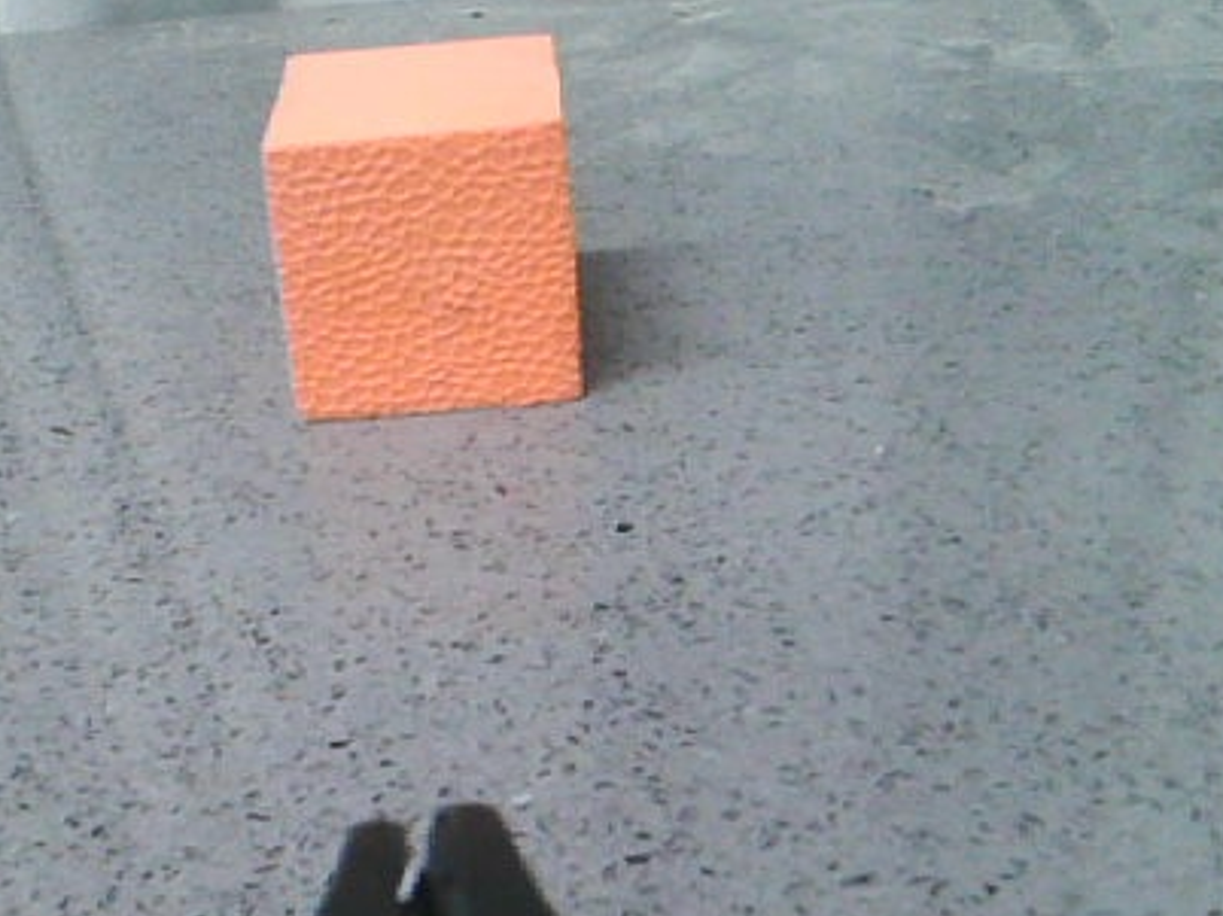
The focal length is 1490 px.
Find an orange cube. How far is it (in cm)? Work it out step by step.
Pixel: (418, 159)
Edge pixels: (274, 241), (571, 216)
Span in pixels = √((571 − 274)² + (241 − 216)²) = 298 px
True span ≈ 5.9 cm
Depth = focal length × true span ÷ span in pixels = 1490 × 5.9 ÷ 298 = 29.5 cm
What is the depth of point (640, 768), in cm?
22.0
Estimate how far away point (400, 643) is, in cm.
25.0
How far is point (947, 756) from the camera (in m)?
0.216
